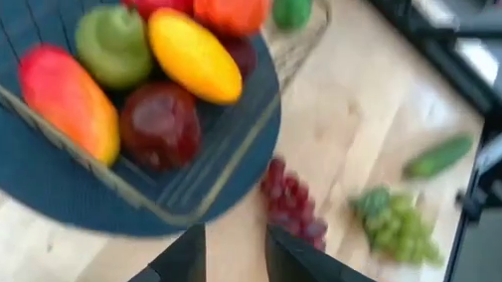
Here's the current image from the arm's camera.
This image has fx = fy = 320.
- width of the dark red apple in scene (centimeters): 7
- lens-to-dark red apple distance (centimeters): 28
